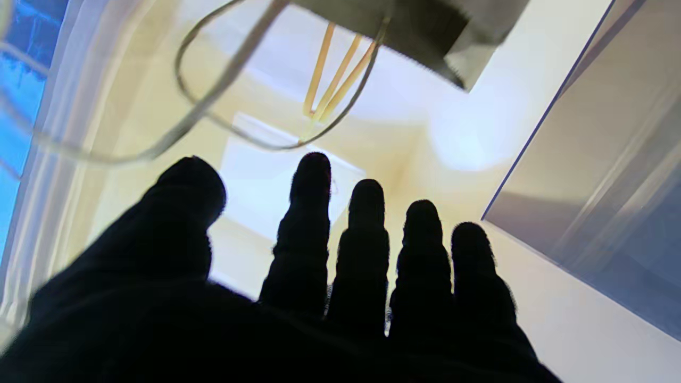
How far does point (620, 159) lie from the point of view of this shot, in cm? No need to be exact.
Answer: 42 cm.
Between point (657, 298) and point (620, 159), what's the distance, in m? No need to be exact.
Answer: 0.21 m.
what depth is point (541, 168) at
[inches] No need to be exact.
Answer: 18 in.
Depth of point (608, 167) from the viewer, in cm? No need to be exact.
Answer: 42 cm.
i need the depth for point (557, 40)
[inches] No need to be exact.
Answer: 17 in.
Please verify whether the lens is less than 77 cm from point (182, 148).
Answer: Yes.
